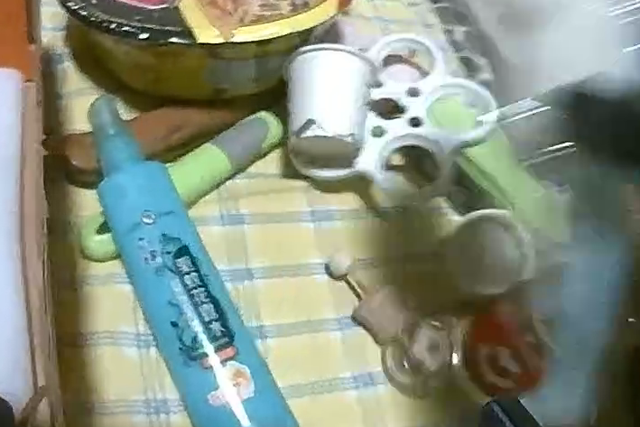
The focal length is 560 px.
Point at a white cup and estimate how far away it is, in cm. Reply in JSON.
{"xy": [330, 77], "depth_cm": 25.8}
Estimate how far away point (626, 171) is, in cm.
10.8
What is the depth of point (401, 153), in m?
0.290
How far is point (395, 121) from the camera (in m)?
0.287
